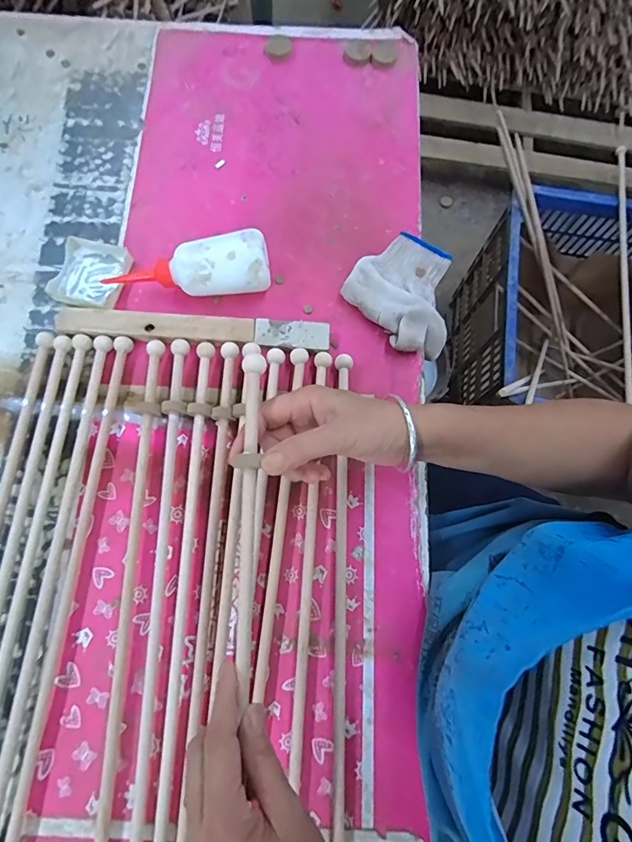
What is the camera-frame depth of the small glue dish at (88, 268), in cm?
48.2
